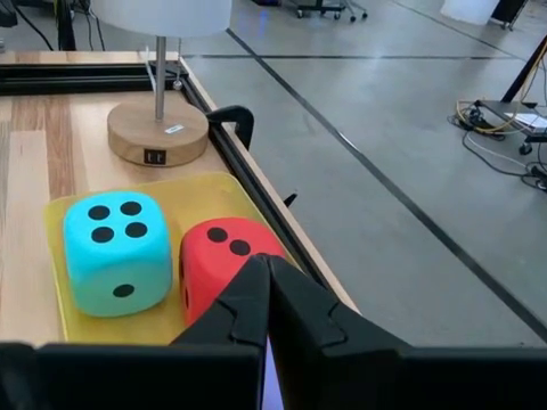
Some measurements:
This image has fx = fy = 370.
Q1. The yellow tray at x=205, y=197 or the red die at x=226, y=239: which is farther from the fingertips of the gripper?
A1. The yellow tray

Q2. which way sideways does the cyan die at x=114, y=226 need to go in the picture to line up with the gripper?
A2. Right

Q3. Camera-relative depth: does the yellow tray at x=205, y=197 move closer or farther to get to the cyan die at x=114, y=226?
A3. Closer

